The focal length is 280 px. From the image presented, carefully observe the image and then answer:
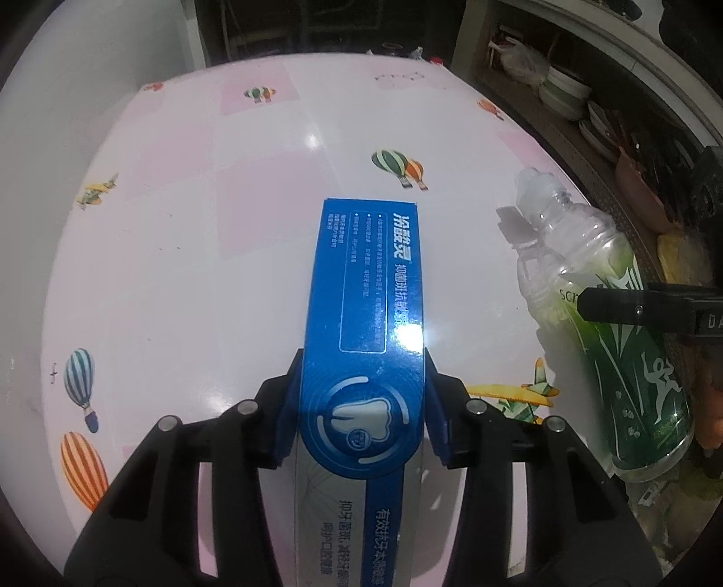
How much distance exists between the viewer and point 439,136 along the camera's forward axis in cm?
23.1

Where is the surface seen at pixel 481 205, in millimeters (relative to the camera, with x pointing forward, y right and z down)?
(193, 91, -64)

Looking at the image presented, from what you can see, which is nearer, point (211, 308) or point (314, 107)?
point (211, 308)

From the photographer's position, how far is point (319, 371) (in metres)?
0.093

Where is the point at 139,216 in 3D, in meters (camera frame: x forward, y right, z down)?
(0.168, -0.183, -0.059)

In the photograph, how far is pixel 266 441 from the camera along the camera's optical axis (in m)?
0.062

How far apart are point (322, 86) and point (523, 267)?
0.962ft

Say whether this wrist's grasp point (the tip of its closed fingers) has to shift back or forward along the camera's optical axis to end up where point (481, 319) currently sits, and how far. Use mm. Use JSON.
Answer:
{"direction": "forward", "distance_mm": 21}

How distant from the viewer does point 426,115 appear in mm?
249

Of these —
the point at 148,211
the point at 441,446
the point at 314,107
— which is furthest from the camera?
the point at 314,107

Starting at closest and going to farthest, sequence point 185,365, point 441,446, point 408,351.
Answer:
point 441,446 → point 408,351 → point 185,365

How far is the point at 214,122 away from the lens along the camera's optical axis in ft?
0.742

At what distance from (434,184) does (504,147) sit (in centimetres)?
12.4

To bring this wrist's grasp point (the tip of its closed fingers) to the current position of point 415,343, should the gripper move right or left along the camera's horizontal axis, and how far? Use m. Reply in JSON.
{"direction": "right", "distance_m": 0.020}

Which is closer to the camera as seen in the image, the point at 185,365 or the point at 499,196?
the point at 185,365

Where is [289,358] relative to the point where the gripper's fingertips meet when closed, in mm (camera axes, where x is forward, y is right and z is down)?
(4, -37, 1)

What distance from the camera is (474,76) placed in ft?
2.526

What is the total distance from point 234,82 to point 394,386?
1.361 ft

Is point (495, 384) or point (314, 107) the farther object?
point (314, 107)

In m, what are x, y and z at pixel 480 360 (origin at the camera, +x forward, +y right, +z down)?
(0.141, 0.065, 0.040)

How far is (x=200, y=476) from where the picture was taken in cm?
9.6

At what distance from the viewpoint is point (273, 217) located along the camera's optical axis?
17.2 cm

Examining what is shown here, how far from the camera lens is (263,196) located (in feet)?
0.591

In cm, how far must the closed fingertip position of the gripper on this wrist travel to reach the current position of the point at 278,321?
4.9

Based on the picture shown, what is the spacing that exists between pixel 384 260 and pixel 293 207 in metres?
0.096

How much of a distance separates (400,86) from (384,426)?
364 mm

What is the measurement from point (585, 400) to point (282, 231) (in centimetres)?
23.3
